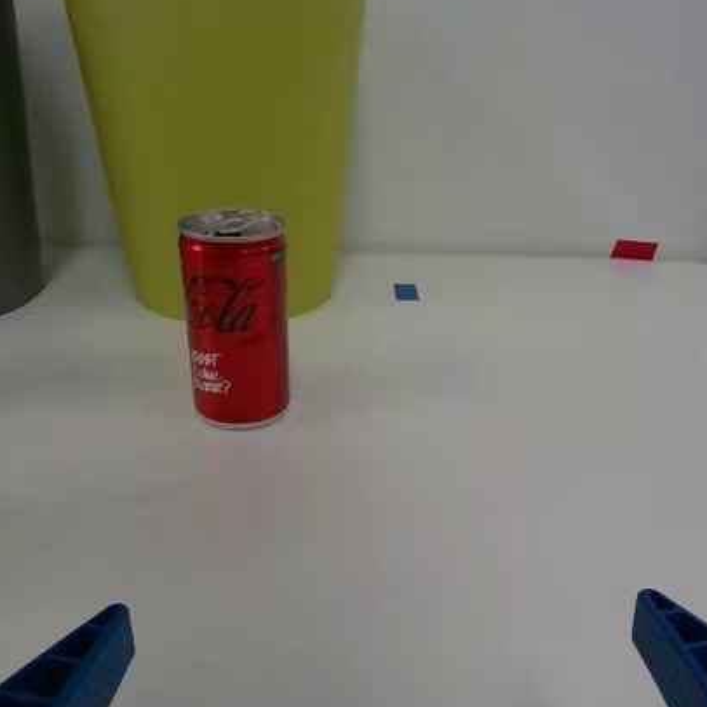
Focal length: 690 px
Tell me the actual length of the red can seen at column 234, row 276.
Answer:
approximately 11.1 cm
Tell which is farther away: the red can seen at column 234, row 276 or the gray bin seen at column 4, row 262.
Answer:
the gray bin
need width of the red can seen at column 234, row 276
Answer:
approximately 5.0 cm
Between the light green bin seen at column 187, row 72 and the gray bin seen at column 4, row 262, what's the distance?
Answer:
approximately 19.4 cm
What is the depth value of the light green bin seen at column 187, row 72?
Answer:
approximately 39.0 cm
